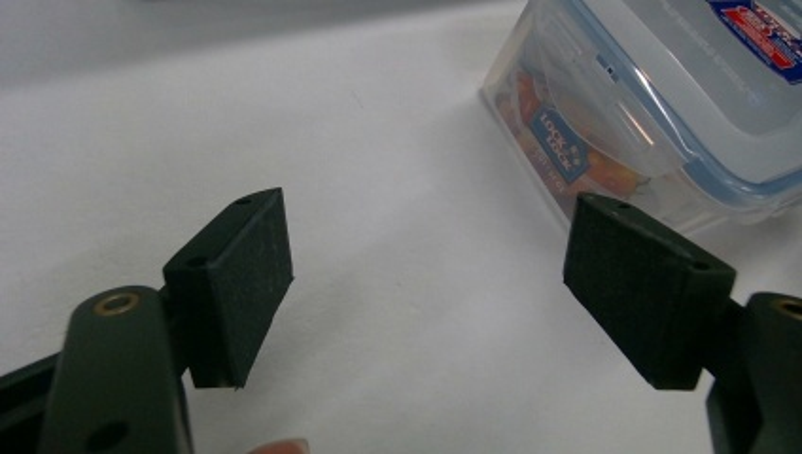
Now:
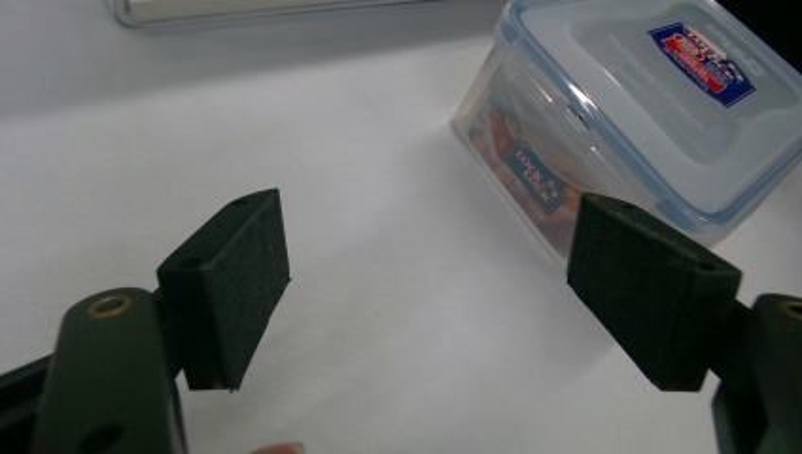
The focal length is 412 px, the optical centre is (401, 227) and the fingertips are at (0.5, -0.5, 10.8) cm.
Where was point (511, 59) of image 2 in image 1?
[542, 8]
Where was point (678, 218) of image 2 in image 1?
[717, 188]
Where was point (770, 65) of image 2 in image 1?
out of view
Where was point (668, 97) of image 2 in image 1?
[719, 63]
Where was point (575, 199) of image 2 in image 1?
[600, 166]
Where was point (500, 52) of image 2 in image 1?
[534, 6]
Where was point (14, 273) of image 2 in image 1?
[20, 269]
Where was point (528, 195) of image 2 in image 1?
[549, 164]
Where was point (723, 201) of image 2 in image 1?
[771, 171]
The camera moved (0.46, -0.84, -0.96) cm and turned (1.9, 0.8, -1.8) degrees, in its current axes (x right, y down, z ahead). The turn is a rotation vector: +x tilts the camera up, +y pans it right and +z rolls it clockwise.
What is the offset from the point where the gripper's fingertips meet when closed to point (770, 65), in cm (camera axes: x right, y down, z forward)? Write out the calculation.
Match in image 1: out of view, so can't triangulate
Depth by eye: about 23.3 cm
Right of the camera: about 21.1 cm
Down from the camera: about -9.3 cm
Offset = (right, down, depth) - fingertips = (21.1, -9.3, 23.3) - (0.5, -0.5, 10.8) = (20.6, -8.8, 12.5) cm
Between the fingers? no
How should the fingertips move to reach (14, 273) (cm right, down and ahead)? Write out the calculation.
Match in image 1: (20, 269)
Lens distortion: small
Corrected for the turn = (20, 269) rotated by (-1.9, -0.8, 1.8) degrees = (6, 271)
Disparity in x = 6 - 14 = -8 px, too small to triangulate
Depth by eye: about 12.7 cm
Right of the camera: about -12.1 cm
Down from the camera: about 1.4 cm
Offset = (right, down, depth) - fingertips = (-12.1, 1.4, 12.7) - (0.5, -0.5, 10.8) = (-12.6, 1.9, 1.9) cm
Between the fingers? no
